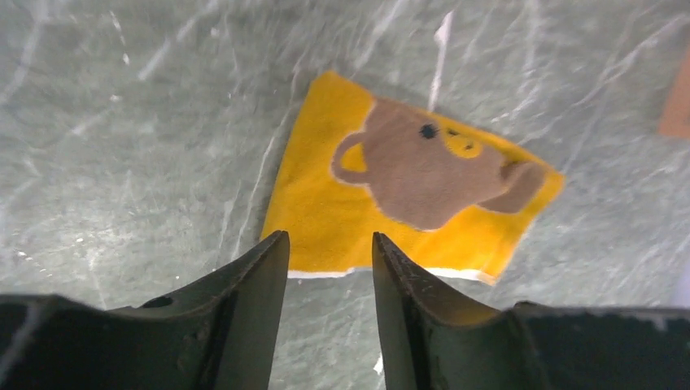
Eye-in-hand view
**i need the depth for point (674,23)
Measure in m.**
It's 0.352 meters away.

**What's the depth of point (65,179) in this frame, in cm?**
I'd say 18.5 centimeters.

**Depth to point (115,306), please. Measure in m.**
The camera is 0.219 meters from point (115,306).

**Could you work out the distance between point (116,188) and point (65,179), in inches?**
Approximately 0.9 inches.

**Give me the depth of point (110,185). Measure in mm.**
195 millimeters or so.

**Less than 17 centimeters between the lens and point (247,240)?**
No

